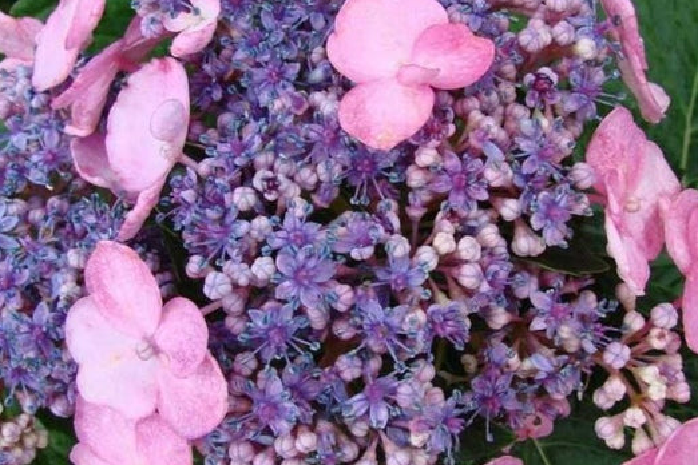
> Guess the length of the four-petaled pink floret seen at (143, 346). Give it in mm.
~31 mm.
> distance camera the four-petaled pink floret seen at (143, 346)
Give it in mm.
~286 mm.
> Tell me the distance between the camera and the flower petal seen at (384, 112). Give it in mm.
~280 mm.
